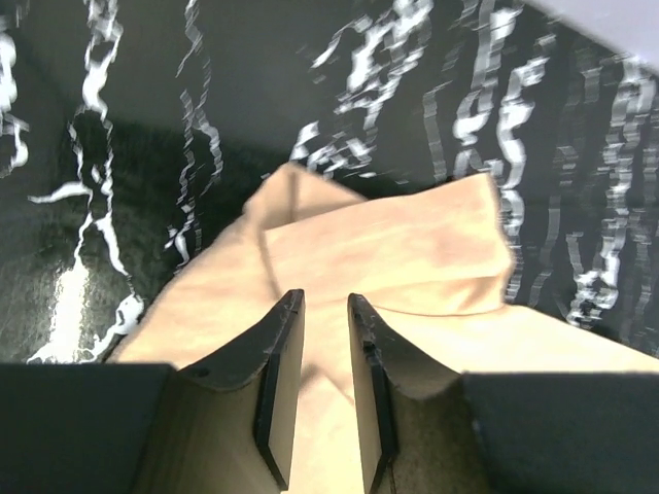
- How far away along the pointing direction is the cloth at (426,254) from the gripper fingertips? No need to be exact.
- That'd be 7 centimetres.
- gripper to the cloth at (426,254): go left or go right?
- right
